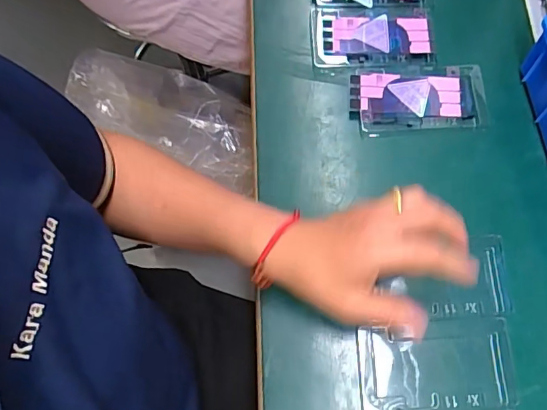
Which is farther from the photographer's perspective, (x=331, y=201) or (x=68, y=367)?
(x=331, y=201)

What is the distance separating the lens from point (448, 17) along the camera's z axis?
557mm

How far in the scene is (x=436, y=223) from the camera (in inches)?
12.56

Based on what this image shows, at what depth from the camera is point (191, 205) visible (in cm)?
38.0

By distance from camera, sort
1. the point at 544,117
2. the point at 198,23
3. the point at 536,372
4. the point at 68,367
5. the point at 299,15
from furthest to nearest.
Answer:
the point at 198,23
the point at 299,15
the point at 544,117
the point at 536,372
the point at 68,367

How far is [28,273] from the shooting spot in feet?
0.803

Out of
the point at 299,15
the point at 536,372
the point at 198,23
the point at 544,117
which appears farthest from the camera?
the point at 198,23

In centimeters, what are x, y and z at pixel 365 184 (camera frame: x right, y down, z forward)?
(8.9, -1.8, 42.7)

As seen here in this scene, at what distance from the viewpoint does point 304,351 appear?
1.238 ft

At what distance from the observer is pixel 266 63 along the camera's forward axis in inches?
19.49

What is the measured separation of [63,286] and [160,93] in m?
0.712

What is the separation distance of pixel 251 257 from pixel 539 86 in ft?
1.032

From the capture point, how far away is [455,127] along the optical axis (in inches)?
17.43

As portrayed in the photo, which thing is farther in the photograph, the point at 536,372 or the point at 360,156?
the point at 360,156

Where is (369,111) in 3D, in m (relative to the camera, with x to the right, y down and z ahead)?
(0.095, -0.089, 0.448)

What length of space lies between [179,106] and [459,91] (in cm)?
58.1

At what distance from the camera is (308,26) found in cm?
50.2

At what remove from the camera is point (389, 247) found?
1.032ft

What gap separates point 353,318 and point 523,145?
25.3cm

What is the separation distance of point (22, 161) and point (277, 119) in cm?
25.0

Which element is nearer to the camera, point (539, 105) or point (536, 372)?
point (536, 372)

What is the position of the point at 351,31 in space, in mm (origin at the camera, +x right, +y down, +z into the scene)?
(85, -177, 489)

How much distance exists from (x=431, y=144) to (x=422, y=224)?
0.477 feet
